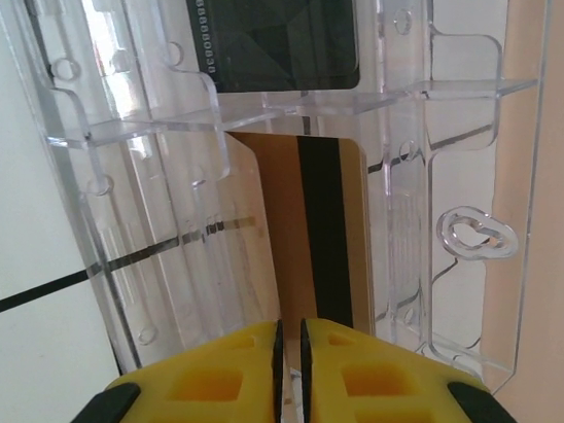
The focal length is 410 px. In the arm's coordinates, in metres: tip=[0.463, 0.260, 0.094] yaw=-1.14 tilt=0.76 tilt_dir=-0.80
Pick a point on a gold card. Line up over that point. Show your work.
Gold card: pixel (300, 219)
Going straight down, the gripper lands at: (153, 253)
Gap right in the picture: about 0.021 m
Gap up in the picture: about 0.021 m
Picture right, in the arm's axes = (cos(yaw), sin(yaw)) = (cos(-1.14), sin(-1.14)) = (0.418, -0.909)
Picture up, in the arm's axes = (-sin(yaw), cos(yaw)) = (0.909, 0.418)
Move = gap right * picture right + gap up * picture up = 0.021 * (0.418, -0.909) + 0.021 * (0.909, 0.418) = (0.028, -0.010) m
New position = tip + move = (0.463, 0.260) + (0.028, -0.010) = (0.491, 0.250) m
Length of the move = sqrt(0.028^2 + (-0.010)^2) = 0.030 m
Lined up to begin with (within 0.02 m)? 0.030 >= 0.02, so no
